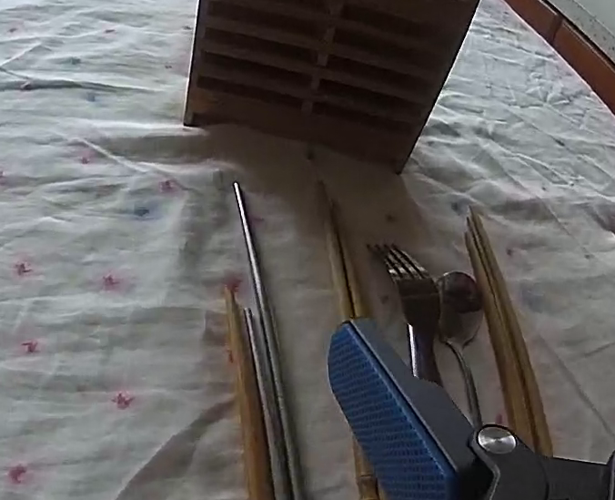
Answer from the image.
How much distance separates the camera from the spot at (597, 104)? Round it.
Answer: 0.53 metres.
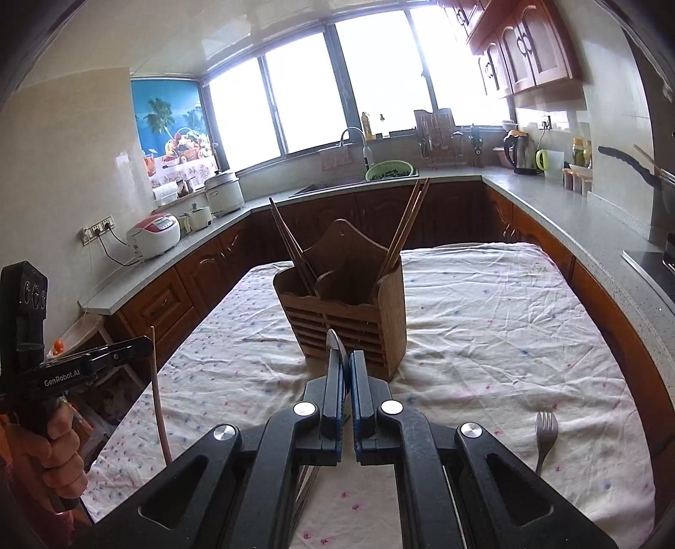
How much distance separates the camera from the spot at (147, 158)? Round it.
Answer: 1.34 metres.
